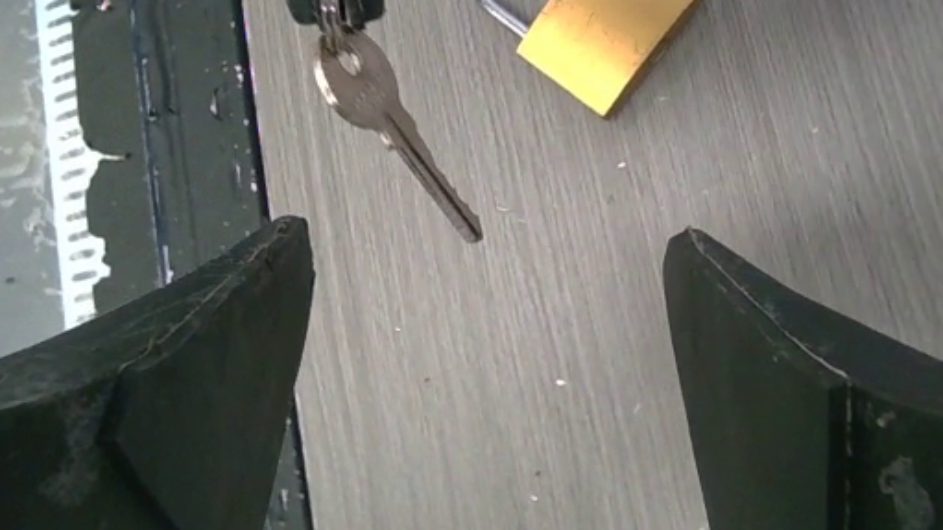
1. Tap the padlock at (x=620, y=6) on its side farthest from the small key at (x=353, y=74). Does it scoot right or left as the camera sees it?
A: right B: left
B: left
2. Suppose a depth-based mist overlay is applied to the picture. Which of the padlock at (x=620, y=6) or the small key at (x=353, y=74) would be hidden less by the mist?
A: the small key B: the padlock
A: the small key
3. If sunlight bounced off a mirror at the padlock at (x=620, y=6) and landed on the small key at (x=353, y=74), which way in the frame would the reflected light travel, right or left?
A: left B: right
A: left
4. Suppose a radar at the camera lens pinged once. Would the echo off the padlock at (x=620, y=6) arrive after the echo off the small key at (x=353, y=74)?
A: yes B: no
A: yes
